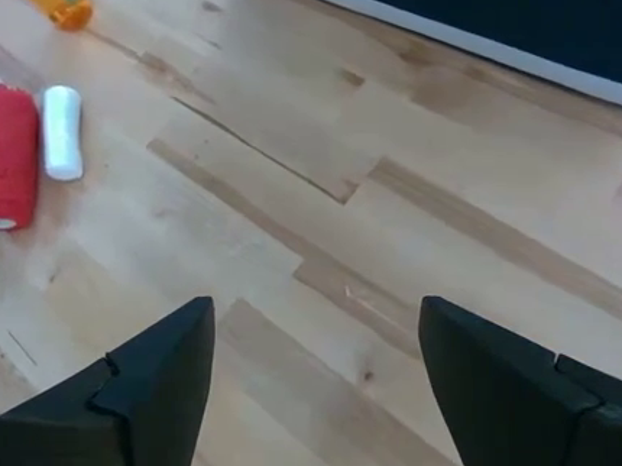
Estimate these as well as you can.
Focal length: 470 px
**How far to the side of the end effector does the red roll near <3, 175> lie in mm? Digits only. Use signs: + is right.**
-213

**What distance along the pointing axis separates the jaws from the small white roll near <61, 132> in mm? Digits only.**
260

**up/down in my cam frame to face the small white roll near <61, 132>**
up

